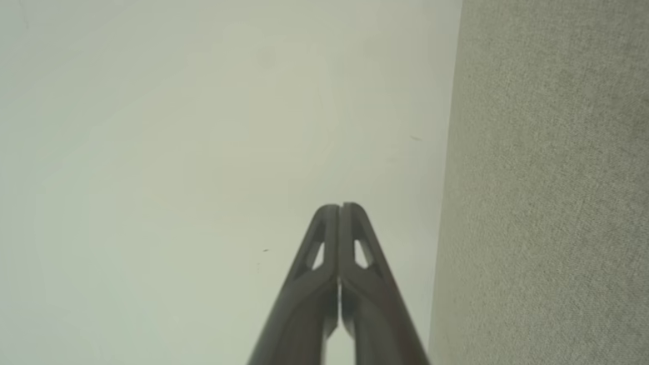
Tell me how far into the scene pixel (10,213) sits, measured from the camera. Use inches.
approx. 24.7 inches

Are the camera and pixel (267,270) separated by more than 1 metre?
nope

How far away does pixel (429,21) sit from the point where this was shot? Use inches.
approx. 20.5 inches

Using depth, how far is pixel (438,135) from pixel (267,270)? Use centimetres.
approx. 33.8 centimetres

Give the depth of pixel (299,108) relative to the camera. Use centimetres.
approx. 57.1 centimetres

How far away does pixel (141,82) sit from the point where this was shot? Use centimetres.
approx. 56.6 centimetres

